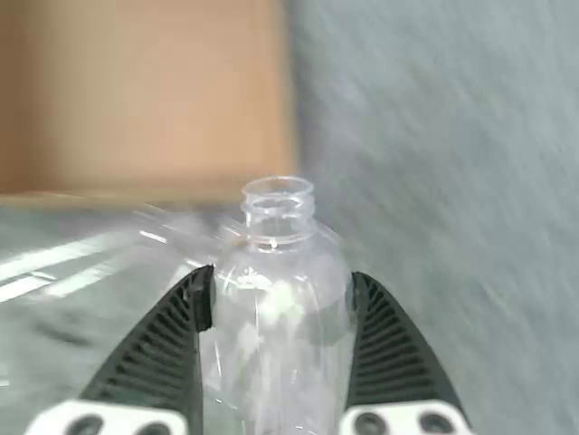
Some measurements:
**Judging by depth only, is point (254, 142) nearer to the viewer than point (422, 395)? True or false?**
false

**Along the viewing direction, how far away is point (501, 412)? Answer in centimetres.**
Looks like 26.6 centimeters.

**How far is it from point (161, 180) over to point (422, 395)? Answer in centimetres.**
Roughly 22.1 centimeters in a straight line.

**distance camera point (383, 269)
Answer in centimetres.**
Somewhere near 26.1 centimeters.

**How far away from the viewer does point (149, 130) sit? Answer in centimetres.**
Close to 26.4 centimeters.

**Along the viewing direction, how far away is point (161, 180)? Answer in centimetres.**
The camera is 26.3 centimeters from point (161, 180).

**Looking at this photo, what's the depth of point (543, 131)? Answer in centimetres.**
Estimated at 29.1 centimeters.

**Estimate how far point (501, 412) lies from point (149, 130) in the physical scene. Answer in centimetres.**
About 29.2 centimeters.

